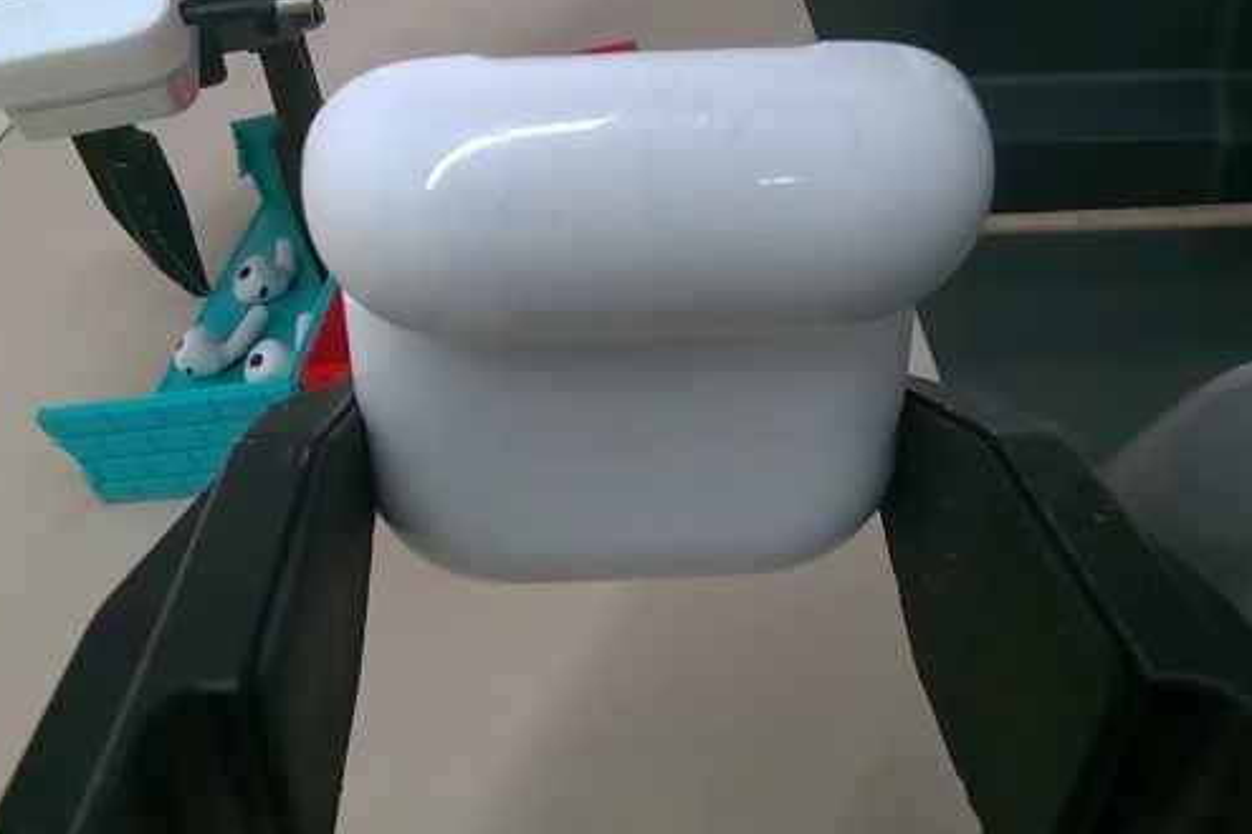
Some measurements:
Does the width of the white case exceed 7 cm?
nope
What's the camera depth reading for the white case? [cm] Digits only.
7.1
